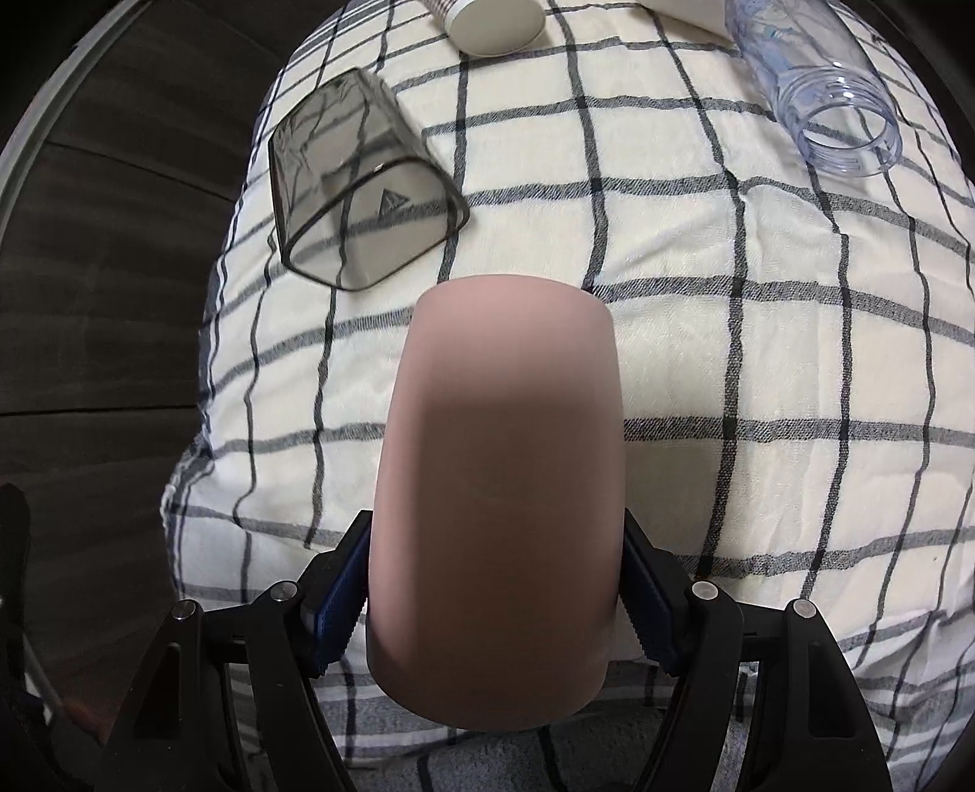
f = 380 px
**Question:** What's the straight distance from the checked cloth @ (x=701, y=342) over to the pink cup @ (x=497, y=488)? Tell me briefly.
**Answer:** 94 mm

**Question:** Is the pink cup's width under 100 mm?
**Answer:** Yes.

**Question:** Which is the more distant of the checked cloth and the pink cup? Answer in a sentence.
**Answer:** The checked cloth is more distant.

